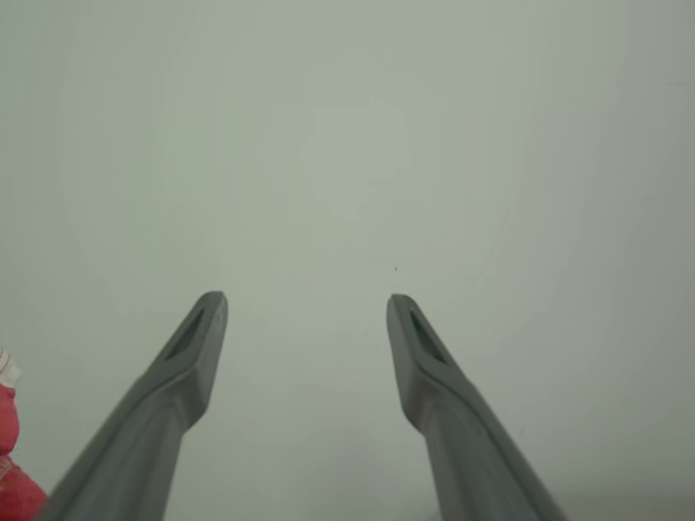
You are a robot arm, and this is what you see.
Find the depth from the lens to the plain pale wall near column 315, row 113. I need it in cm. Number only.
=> 60.6
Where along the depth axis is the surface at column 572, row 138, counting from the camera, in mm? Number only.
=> 577
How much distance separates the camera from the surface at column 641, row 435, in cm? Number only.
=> 60.0
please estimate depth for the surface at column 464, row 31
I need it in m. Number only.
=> 0.577
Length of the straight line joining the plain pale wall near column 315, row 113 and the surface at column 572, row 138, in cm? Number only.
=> 35.1
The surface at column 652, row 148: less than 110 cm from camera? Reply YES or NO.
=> YES.
